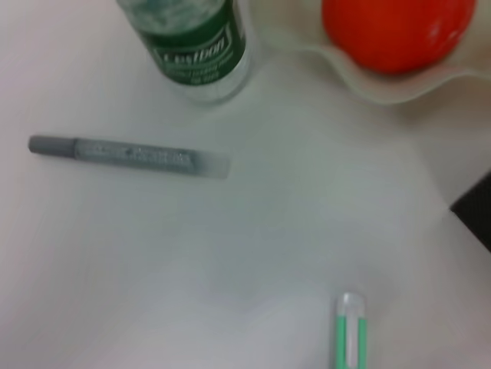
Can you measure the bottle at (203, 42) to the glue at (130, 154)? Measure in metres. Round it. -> 0.09 m or so.
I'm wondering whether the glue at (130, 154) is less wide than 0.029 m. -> yes
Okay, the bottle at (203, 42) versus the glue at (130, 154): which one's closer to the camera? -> Going with the bottle.
